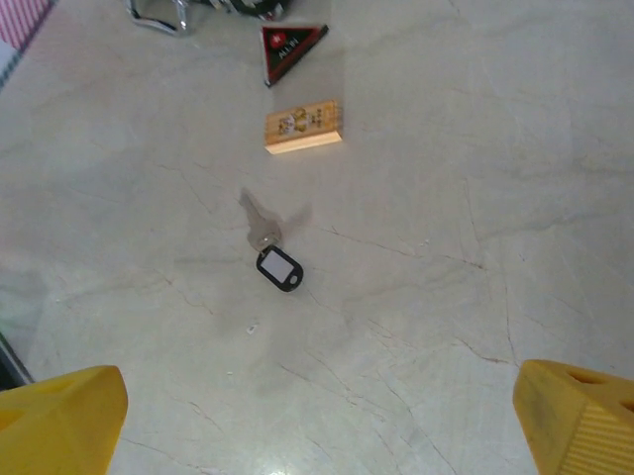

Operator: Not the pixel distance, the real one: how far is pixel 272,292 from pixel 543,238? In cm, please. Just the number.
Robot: 18
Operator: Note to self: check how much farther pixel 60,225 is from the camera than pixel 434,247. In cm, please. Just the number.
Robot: 15
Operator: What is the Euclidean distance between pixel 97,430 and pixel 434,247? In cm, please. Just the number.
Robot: 21
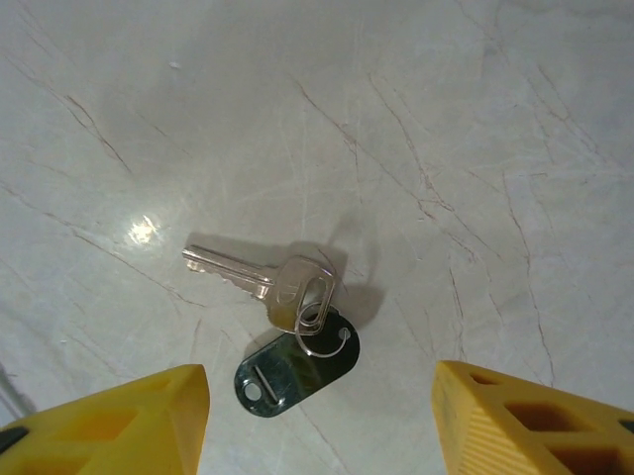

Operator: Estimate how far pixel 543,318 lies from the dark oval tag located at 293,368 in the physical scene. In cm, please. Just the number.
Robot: 8
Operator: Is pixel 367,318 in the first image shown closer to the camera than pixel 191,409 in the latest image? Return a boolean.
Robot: false
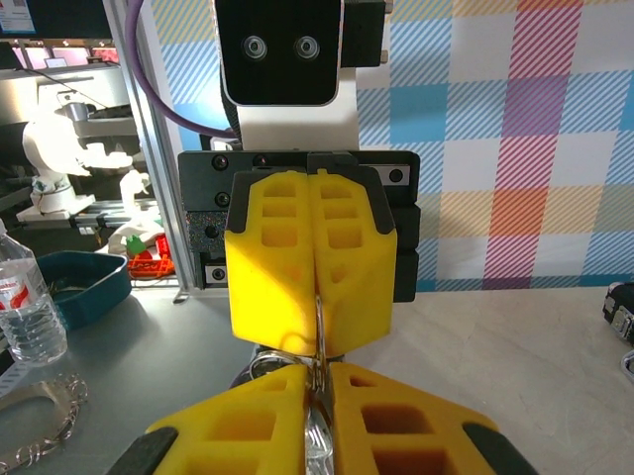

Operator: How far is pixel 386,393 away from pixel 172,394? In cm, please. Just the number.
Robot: 51
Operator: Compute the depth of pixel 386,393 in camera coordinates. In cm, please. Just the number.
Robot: 7
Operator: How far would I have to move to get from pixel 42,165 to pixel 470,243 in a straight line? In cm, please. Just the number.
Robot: 94
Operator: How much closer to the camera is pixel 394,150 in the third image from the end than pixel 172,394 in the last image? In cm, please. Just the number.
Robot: 24
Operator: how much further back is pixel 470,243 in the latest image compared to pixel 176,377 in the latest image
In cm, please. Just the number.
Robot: 16
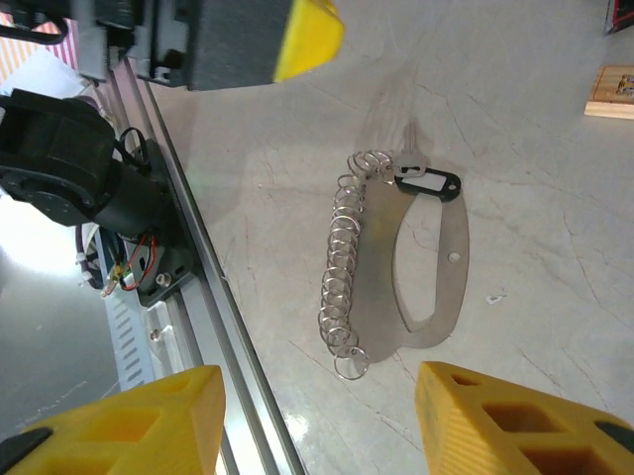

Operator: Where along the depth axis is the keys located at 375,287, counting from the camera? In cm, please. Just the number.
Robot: 28
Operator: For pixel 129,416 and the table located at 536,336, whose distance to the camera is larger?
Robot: table located at 536,336
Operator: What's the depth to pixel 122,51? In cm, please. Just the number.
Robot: 15
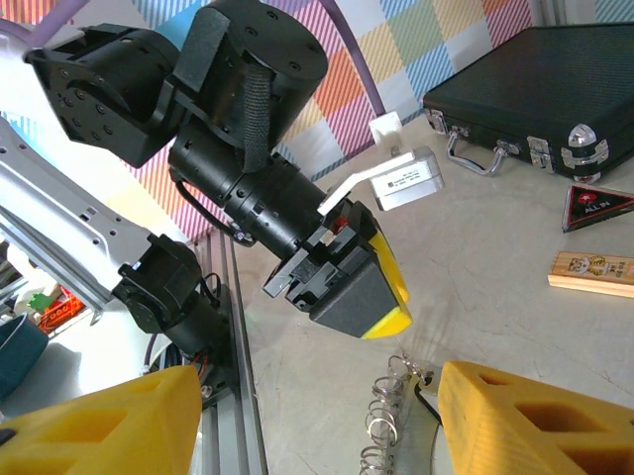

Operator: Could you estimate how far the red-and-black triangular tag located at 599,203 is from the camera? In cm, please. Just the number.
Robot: 35
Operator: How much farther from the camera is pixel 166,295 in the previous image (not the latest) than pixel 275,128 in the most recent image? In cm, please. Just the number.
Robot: 14
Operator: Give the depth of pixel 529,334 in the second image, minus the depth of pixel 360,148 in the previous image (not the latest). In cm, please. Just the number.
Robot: -20
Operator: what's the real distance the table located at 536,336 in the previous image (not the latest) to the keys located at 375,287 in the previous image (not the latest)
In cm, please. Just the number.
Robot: 10
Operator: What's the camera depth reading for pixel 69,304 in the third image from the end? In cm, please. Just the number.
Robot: 61
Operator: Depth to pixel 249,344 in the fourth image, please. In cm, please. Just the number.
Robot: 31
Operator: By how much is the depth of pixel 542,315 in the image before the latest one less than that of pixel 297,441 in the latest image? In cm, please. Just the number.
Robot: 11
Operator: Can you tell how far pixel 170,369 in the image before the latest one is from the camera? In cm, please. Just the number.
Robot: 33
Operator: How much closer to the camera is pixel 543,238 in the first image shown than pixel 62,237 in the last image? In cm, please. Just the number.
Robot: 17
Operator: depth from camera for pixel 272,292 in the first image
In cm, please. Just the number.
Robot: 28
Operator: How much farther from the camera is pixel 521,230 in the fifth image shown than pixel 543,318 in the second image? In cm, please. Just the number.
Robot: 26
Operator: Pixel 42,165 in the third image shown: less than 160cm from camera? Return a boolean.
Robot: true
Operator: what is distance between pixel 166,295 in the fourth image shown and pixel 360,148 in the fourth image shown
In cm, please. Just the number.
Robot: 22
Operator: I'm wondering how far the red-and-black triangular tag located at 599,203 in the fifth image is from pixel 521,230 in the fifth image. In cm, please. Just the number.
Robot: 7
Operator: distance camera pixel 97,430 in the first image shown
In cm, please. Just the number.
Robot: 8
